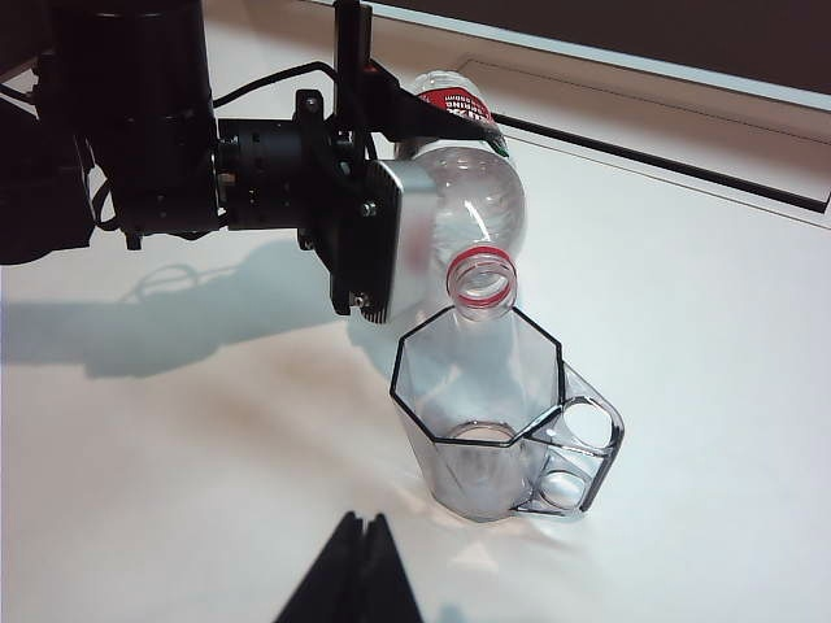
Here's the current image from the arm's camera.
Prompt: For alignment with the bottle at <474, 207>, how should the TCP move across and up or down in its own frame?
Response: Aligning the claw with the bottle at <474, 207> in the gripper's frame takes 2.9 cm right and 2.1 cm down.

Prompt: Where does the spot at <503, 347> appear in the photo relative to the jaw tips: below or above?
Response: In the photo, the spot at <503, 347> is above the jaw tips.

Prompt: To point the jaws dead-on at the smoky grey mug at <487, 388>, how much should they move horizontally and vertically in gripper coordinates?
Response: To line the gripper up with the smoky grey mug at <487, 388> in its own frame, it should move 4.2 cm right and 13.6 cm down.

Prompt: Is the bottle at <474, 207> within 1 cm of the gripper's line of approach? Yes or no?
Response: No.

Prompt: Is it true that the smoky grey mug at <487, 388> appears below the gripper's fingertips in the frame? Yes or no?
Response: No.

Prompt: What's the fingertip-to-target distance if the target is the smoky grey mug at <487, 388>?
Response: About 25.1 cm from the smoky grey mug at <487, 388>.

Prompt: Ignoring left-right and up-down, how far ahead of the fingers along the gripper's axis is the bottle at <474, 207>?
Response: The bottle at <474, 207>: 19.8 cm.

